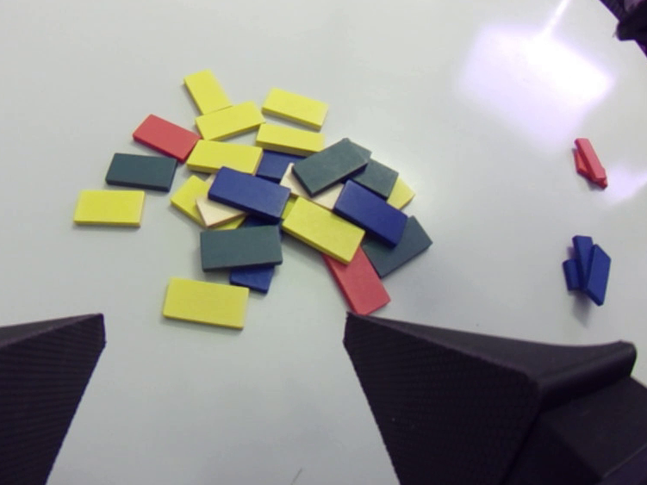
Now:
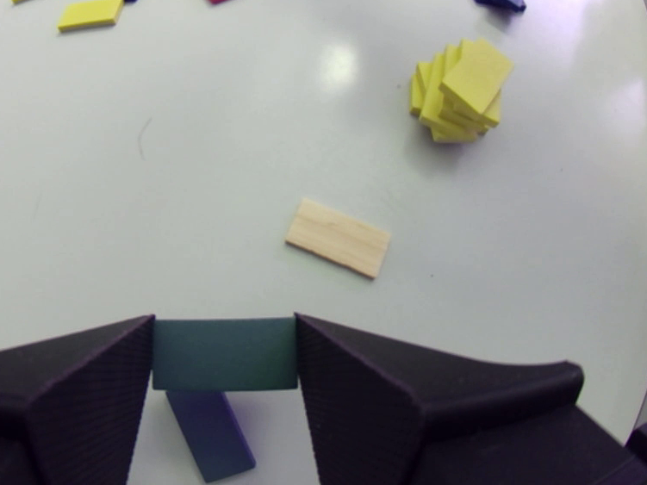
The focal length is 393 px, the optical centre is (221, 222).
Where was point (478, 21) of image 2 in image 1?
[566, 315]
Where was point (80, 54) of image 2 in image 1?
[202, 366]
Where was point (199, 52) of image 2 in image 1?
[346, 391]
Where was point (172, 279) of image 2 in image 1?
out of view
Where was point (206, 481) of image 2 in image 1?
out of view
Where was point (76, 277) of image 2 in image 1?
out of view
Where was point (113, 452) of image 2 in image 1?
on the gripper
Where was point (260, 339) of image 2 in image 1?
out of view
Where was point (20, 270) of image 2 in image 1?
out of view
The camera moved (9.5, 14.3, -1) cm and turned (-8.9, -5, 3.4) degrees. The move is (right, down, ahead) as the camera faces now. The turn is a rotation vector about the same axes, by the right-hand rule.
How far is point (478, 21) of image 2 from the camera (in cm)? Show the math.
Same point in image 1: (566, 315)
Lens distortion: too large to triangulate
Estimated depth ≈ 17.6 cm
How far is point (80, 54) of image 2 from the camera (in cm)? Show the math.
Same point in image 1: (202, 366)
Lens distortion: too large to triangulate
Estimated depth ≈ 20.8 cm
